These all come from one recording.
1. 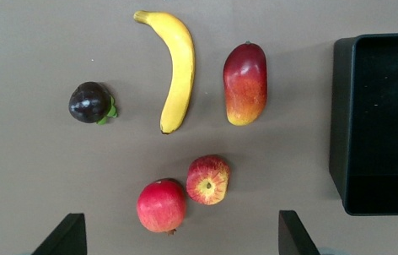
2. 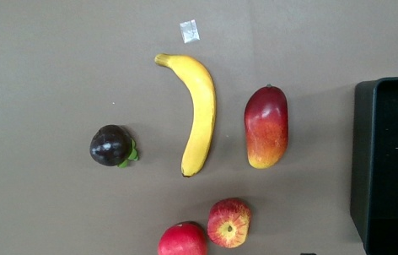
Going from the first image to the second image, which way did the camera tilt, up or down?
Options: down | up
up
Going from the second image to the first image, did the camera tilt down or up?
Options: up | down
down
